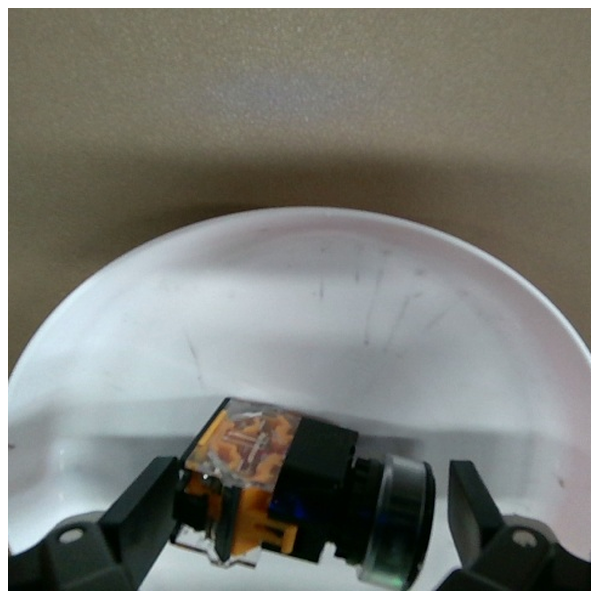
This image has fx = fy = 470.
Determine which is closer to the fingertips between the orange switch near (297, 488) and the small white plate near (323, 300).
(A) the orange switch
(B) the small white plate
(A) the orange switch
